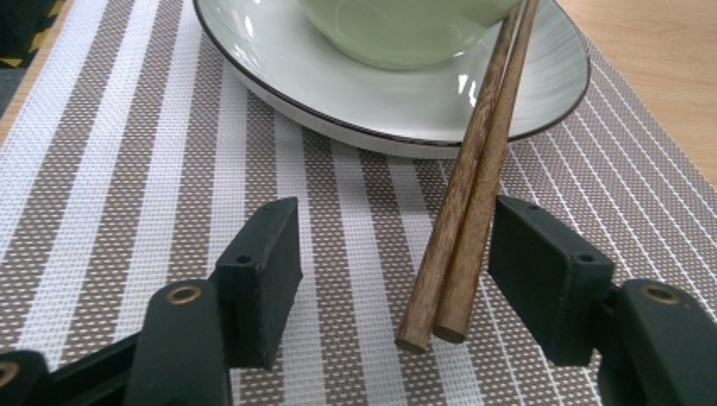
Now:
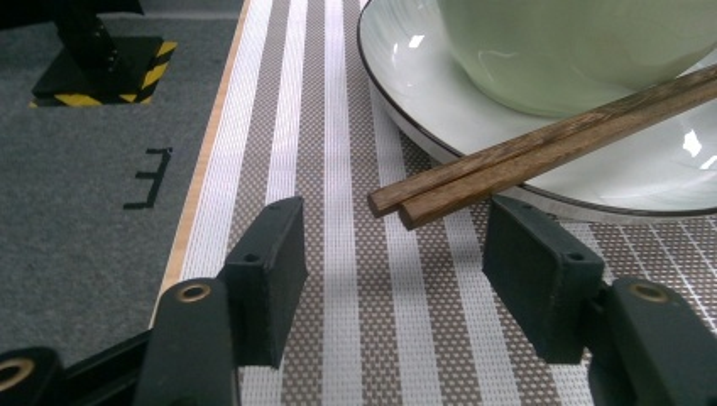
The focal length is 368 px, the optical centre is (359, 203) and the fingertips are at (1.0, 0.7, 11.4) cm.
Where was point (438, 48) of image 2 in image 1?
[285, 4]
